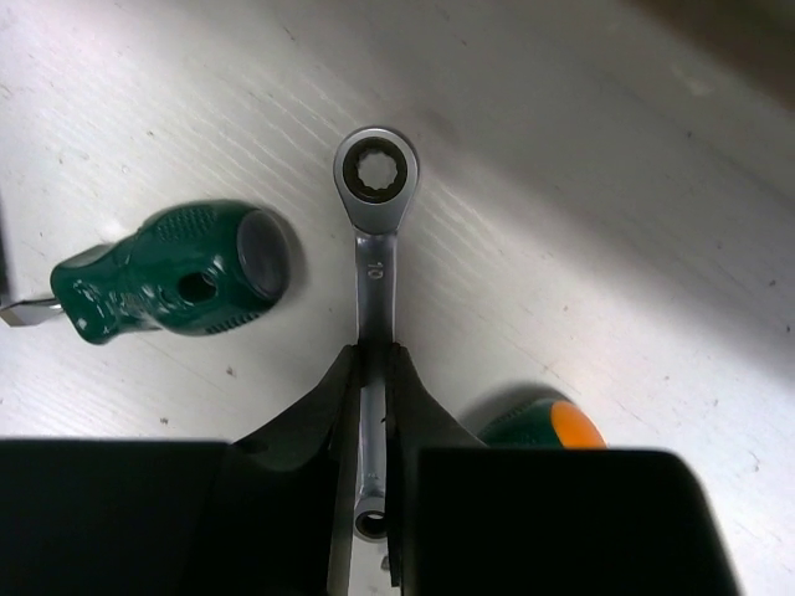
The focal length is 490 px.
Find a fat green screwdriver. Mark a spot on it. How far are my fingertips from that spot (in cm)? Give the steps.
Where the fingertips would meet: at (377, 359), depth ≈ 14.9 cm
Fat green screwdriver: at (174, 273), depth ≈ 11.1 cm
Forward = object depth - fingertip depth = 11.1 - 14.9 = -3.8 cm
Right of the fingertips ≈ -4.5 cm
Down from the fingertips ≈ -2.4 cm
Total distance = sqrt(forward^2 + right^2 + down^2) = sqrt((-3.8)^2 + (-4.5)^2 + (-2.4)^2) = 6.4 cm
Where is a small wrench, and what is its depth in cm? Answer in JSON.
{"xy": [375, 248], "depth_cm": 13.4}
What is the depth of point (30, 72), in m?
0.125
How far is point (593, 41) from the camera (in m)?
0.113
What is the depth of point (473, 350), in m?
0.149
